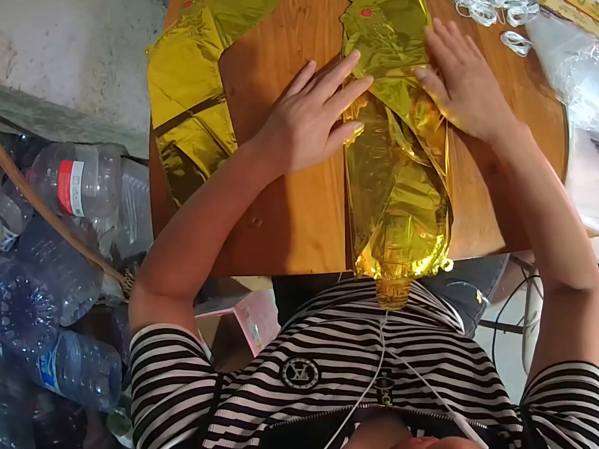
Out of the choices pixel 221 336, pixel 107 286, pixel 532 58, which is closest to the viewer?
pixel 532 58

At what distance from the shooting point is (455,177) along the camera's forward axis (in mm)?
313

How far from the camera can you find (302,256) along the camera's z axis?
35.9 cm

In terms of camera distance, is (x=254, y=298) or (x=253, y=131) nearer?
(x=253, y=131)

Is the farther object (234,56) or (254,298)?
(254,298)

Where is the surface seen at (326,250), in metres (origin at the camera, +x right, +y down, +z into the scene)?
(0.032, 0.031, 0.353)

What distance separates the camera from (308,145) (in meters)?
0.310

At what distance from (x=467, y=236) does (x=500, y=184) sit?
80mm

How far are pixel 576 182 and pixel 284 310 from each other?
0.557 meters

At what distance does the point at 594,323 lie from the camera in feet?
0.581

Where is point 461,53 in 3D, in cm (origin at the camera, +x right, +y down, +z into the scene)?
(18.0, -20.1, 26.1)

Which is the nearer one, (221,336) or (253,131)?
(253,131)

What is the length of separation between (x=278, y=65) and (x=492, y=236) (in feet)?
1.167

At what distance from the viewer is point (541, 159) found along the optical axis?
224 mm

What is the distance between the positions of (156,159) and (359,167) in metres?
0.292

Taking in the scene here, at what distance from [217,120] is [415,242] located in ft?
0.975

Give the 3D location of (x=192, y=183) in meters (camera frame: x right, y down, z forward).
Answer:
(-0.149, -0.053, 0.385)

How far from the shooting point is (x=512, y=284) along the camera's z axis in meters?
0.920

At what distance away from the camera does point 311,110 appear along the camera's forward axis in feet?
0.999

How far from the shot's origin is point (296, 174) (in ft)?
1.165

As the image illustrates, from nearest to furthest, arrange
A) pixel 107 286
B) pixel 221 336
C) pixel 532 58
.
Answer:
1. pixel 532 58
2. pixel 107 286
3. pixel 221 336

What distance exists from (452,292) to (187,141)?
520 mm

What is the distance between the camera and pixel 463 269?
493mm
